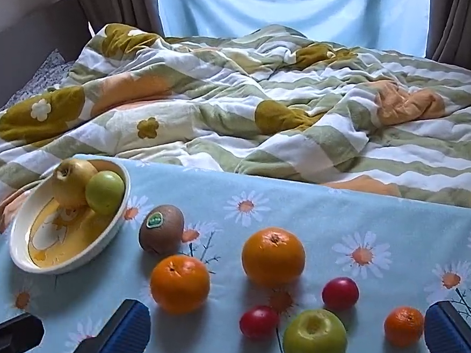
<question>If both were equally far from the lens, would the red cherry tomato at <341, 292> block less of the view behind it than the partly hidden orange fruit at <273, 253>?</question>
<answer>yes</answer>
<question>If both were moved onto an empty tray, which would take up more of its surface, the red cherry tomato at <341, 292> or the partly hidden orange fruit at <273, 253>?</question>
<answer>the partly hidden orange fruit</answer>
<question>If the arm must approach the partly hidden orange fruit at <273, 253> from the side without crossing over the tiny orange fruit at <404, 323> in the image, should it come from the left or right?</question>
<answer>left</answer>
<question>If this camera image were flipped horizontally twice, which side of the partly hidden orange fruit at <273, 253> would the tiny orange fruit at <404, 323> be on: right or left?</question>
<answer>right</answer>
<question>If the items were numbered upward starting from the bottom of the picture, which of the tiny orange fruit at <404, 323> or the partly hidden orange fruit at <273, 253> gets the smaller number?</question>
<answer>the tiny orange fruit</answer>
